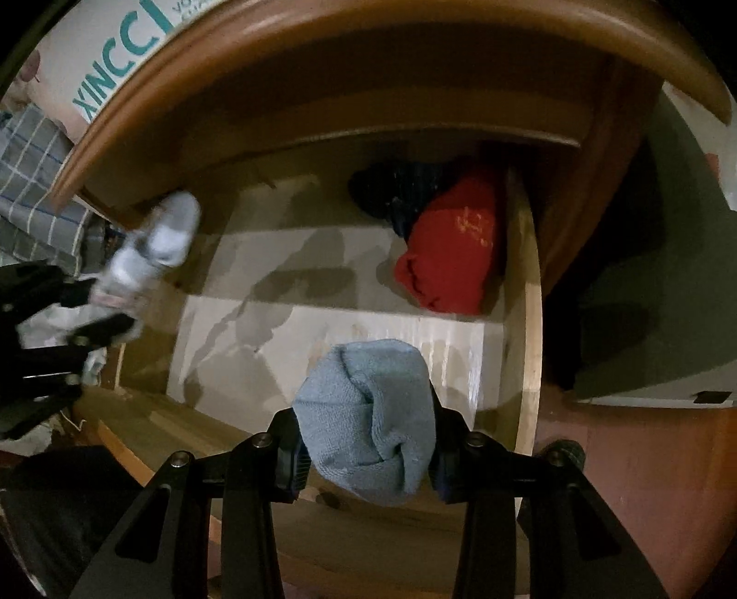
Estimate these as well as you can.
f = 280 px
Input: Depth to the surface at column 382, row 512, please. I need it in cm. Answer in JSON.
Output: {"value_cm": 11.9}
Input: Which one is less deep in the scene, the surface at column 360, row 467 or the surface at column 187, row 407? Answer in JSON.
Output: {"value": "surface at column 360, row 467"}
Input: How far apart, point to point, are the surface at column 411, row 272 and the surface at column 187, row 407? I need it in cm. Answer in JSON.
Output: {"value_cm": 25.9}
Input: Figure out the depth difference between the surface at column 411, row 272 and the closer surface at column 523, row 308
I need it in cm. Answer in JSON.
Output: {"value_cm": 5.3}
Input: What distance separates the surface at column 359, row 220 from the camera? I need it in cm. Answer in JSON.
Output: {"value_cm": 26.2}
